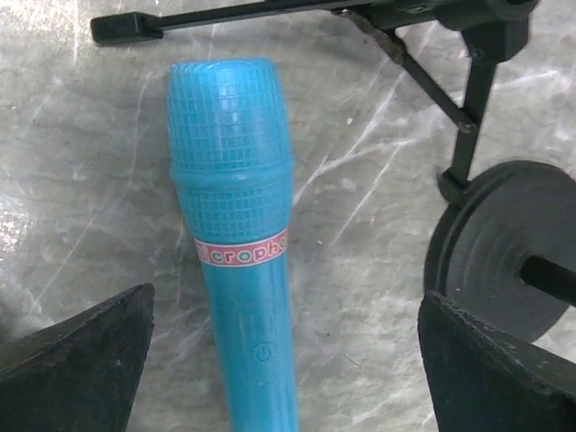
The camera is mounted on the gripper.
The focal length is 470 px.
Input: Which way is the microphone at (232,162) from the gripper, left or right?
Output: left
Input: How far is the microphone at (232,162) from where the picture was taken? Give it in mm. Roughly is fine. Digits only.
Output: 152
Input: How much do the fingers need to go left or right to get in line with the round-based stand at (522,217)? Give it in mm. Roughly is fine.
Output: right: 122
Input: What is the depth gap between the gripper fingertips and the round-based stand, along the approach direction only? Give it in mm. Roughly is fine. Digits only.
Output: 87
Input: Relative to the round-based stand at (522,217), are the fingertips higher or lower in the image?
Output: lower
